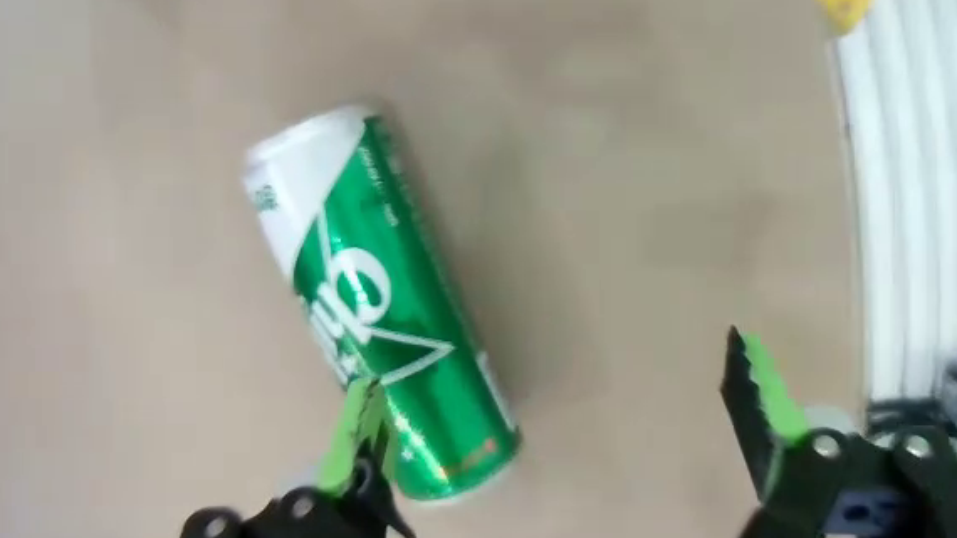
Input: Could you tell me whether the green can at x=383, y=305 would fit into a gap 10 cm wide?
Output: yes
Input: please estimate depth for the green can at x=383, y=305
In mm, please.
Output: about 182 mm
